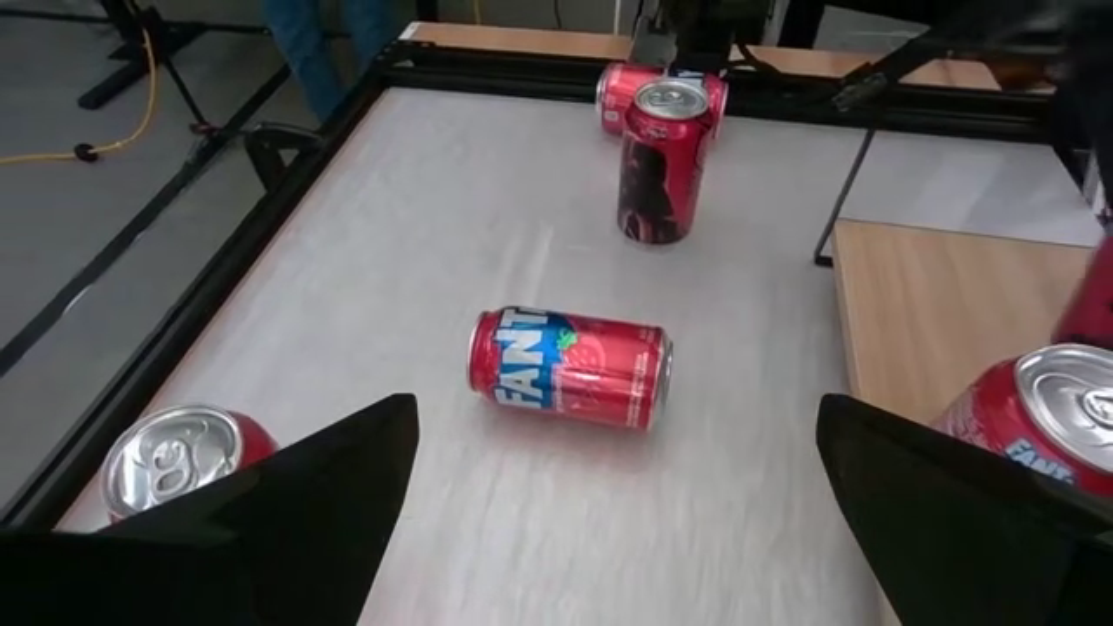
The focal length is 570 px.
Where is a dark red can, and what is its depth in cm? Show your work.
Location: (623, 77)
Edge pixels: (600, 121), (637, 66)
Apparent size = √((637 - 600)² + (121 - 66)²) = 66 px
Actual size ≈ 6.2 cm
Depth = focal length × actual size / apparent size = 570 × 6.2 / 66 = 53.5 cm
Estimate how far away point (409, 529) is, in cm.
33.4
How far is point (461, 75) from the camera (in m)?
0.643
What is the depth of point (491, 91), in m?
0.635
